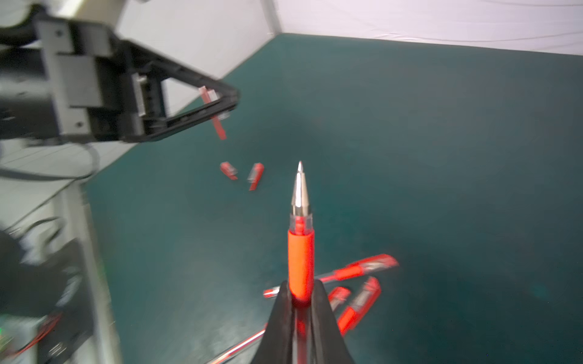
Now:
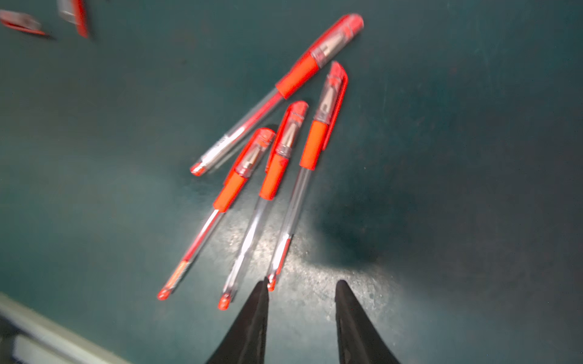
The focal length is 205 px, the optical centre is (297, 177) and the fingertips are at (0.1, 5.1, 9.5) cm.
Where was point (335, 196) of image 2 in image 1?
out of view
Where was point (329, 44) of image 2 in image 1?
[372, 265]
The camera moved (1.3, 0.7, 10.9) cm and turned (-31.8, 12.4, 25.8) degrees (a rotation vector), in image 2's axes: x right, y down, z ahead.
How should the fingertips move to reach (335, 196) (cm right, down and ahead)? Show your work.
Same point in image 1: out of view, so can't triangulate
Estimated depth ≈ 14.0 cm
Right of the camera = (x - centre x) · depth / focal length = (335 - 297) · 14.0 / 205 = 2.6 cm
Down from the camera = (y - centre y) · depth / focal length = (196 - 177) · 14.0 / 205 = 1.3 cm
Offset = (right, down, depth) - fingertips = (2.6, 1.3, 14.0) - (0.1, 5.1, 9.5) = (2.5, -3.8, 4.5) cm
Between the fingers? no
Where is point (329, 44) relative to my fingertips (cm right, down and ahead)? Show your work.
Same point in image 1: (372, 265)
Lens distortion: small, but non-square pixels can throw off triangulation
Estimated depth ≈ 13.2 cm
Right of the camera ≈ 2.0 cm
Down from the camera ≈ -8.0 cm
Offset = (right, down, depth) - fingertips = (2.0, -8.0, 13.2) - (0.1, 5.1, 9.5) = (1.9, -13.1, 3.7) cm
Between the fingers? no
